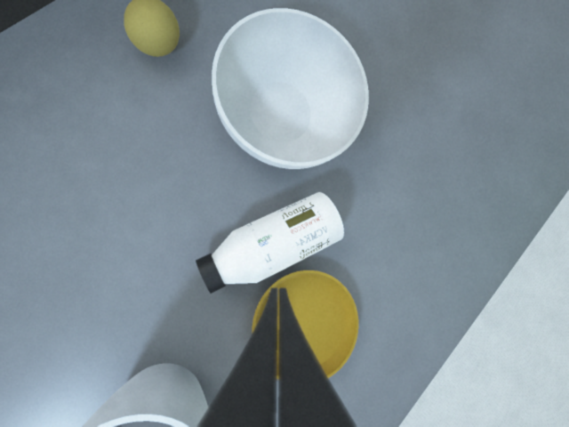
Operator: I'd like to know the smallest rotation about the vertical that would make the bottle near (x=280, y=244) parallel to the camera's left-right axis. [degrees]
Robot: 25
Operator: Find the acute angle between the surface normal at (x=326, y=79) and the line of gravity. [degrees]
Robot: 48
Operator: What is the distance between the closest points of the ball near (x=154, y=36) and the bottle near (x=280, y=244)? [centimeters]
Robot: 16.2
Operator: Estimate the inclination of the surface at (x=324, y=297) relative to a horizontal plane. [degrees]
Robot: 0
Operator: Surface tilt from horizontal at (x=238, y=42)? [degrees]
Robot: 76
